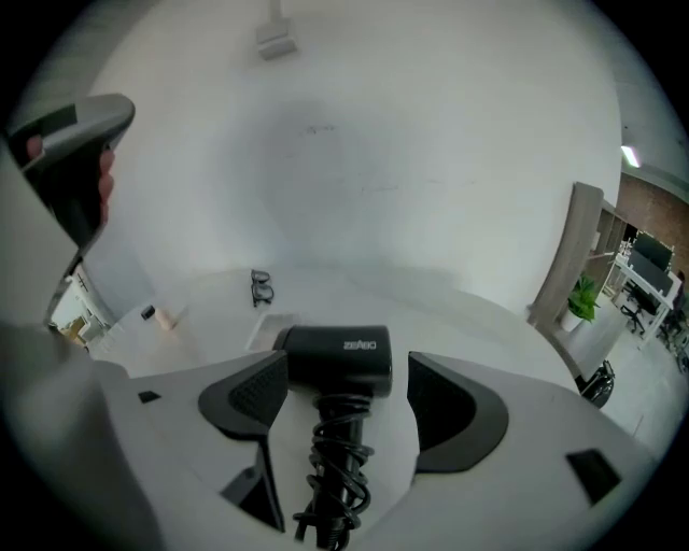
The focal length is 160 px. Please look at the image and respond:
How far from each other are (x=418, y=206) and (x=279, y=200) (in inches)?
13.31

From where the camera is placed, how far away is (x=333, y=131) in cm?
28.3

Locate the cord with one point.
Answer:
(336, 475)

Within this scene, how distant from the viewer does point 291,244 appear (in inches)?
16.51

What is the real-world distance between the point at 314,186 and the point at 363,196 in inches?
4.49

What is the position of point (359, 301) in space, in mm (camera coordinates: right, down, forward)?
(30, 61, 346)

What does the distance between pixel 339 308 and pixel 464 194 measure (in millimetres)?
417

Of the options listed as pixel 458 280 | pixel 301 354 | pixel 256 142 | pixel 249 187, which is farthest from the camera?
pixel 458 280

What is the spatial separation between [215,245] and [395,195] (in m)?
0.530

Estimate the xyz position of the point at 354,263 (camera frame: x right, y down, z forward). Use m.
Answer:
(0.026, -0.029, 0.445)

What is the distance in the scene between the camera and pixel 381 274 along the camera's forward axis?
44.0cm

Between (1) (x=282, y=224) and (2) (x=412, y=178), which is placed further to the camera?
(1) (x=282, y=224)

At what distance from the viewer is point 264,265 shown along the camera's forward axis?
452 millimetres

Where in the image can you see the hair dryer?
[336, 356]

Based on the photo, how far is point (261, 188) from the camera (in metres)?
0.345

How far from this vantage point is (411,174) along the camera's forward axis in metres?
0.324

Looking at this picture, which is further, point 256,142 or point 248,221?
point 248,221

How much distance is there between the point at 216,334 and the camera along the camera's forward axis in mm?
243

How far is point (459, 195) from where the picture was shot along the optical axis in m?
0.338
